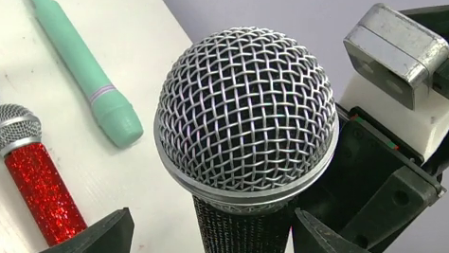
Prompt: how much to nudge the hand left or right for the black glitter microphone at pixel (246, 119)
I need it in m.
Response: 0.012 to the right

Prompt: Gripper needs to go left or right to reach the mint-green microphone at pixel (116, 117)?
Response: left

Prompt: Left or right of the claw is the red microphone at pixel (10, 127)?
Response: left

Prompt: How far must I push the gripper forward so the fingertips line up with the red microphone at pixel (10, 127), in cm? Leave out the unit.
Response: 17.0

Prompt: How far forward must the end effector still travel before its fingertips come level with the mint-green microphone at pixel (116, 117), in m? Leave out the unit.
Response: 0.249

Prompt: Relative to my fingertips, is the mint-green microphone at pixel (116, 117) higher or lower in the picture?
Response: higher

